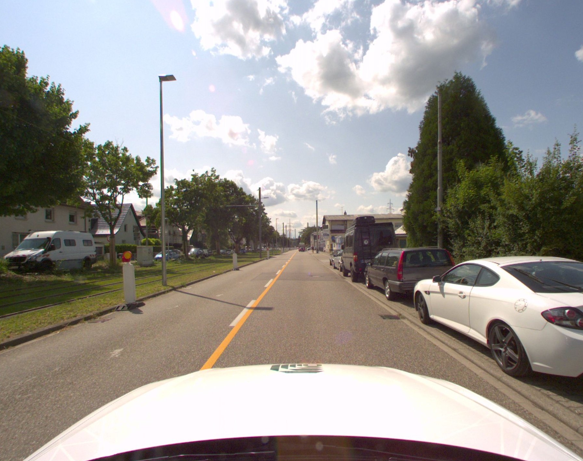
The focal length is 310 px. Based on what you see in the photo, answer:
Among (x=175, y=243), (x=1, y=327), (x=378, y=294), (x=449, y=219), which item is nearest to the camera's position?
(x=1, y=327)

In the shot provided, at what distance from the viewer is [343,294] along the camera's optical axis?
9886 millimetres

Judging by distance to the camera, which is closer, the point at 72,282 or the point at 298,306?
the point at 298,306

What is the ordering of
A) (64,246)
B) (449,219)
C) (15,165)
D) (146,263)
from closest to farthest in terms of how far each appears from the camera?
(15,165), (449,219), (64,246), (146,263)

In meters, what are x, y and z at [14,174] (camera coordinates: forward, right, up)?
(14.17, -12.38, 2.42)

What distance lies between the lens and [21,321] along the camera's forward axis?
627 cm

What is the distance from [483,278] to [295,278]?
428 inches

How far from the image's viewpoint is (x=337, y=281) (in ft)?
44.8

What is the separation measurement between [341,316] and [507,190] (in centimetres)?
1054

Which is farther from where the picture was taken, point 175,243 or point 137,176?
point 175,243

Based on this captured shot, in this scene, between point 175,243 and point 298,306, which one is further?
point 175,243

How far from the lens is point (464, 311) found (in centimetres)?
451

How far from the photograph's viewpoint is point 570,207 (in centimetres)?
1144

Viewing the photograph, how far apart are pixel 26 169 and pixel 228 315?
14.2m

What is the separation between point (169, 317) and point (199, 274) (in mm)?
11105

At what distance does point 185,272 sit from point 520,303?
1961 centimetres

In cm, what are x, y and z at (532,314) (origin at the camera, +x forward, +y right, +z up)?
(323, 251, -87)

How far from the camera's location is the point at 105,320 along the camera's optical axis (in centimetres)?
662

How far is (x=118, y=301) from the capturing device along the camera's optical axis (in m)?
8.49

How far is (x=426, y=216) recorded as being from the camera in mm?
20238

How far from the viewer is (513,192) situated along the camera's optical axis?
12568 millimetres

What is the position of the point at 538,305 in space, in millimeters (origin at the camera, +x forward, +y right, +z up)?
(3219, 2562, -775)

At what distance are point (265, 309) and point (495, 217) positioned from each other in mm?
13237
